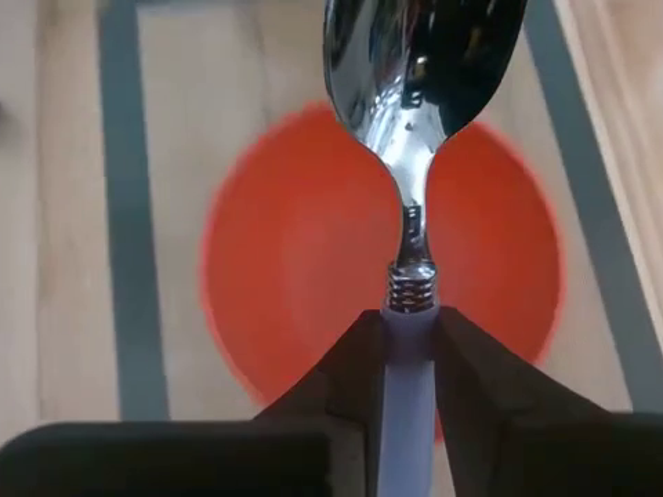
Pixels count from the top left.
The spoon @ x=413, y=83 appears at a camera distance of 10 cm.
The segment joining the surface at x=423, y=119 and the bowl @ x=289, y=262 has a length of 14 cm.
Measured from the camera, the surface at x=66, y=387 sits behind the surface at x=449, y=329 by 16 cm.
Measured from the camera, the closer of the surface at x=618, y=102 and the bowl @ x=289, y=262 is the bowl @ x=289, y=262.
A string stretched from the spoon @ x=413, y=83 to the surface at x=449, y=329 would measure 6 cm.
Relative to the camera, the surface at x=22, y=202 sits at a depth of 27 cm.
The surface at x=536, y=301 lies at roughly 19 cm from the camera.
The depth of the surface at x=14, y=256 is 26 cm.
